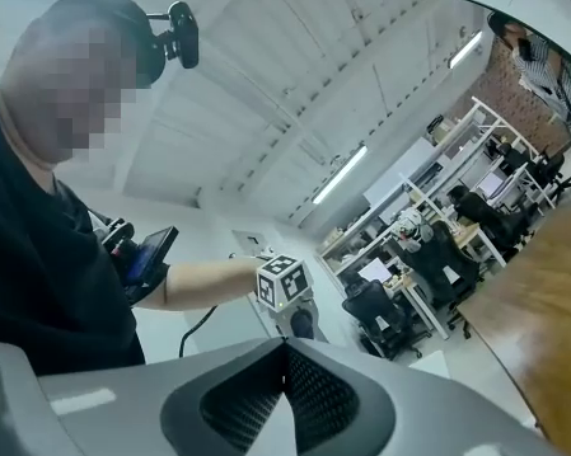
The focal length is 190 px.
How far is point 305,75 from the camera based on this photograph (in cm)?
169.6

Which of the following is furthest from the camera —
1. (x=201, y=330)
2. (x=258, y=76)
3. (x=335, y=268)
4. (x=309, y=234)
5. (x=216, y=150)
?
(x=309, y=234)

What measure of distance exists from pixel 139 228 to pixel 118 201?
33.8cm

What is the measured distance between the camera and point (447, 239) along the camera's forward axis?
133.9 cm

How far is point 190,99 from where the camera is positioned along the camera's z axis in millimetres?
1355

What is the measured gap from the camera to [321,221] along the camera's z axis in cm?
375.3

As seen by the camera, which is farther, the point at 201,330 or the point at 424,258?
the point at 424,258

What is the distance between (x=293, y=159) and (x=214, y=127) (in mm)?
1181

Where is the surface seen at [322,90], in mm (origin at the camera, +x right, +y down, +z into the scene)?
(395, -1535, 1926)

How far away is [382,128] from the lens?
2.957 m

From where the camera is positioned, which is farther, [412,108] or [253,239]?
[412,108]

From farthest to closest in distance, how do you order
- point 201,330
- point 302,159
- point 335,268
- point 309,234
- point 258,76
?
point 309,234 > point 335,268 > point 302,159 > point 258,76 > point 201,330

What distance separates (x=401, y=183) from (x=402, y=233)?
1.616m

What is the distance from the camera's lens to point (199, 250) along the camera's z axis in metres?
1.625

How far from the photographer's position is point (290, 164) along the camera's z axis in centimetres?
262.9

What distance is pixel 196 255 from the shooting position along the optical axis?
1.569 m

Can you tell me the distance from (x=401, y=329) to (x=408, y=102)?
346.2 centimetres

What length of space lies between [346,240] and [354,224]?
0.360 metres

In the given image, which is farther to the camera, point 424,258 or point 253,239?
point 253,239

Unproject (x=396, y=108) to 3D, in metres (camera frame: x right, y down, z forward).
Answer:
(1.810, -2.039, 2.740)

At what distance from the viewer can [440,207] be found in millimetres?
2381

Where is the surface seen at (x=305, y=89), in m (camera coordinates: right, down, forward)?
(0.203, -1.462, 1.830)

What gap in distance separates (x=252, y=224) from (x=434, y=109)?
12.093ft
